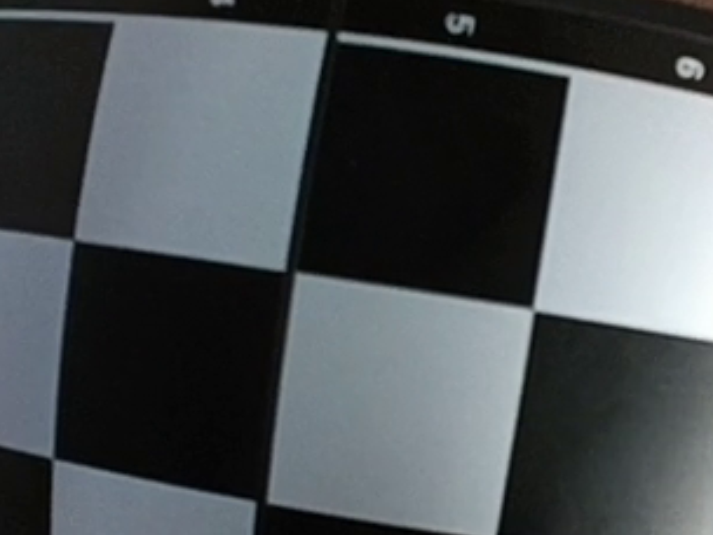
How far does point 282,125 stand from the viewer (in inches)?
4.13

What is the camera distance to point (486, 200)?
0.333 ft

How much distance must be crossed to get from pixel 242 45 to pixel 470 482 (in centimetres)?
6.7

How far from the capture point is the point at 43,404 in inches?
4.29

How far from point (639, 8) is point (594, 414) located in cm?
5.6

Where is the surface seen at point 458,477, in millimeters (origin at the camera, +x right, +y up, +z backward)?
(13, -28, -101)

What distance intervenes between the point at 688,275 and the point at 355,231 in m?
0.044

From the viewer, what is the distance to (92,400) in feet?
0.354

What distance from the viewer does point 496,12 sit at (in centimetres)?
10.2

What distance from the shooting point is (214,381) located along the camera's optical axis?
10.6 cm

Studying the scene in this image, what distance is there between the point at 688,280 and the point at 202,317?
0.065 m

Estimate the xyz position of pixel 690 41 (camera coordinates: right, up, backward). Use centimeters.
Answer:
(4.4, 3.2, -9.8)

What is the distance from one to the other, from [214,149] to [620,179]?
54mm

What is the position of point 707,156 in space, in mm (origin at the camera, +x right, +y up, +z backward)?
(46, 16, -98)

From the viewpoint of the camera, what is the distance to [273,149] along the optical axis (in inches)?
4.14

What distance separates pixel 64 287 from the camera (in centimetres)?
10.9

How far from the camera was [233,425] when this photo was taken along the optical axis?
10.5 centimetres

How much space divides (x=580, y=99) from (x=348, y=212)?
0.034m
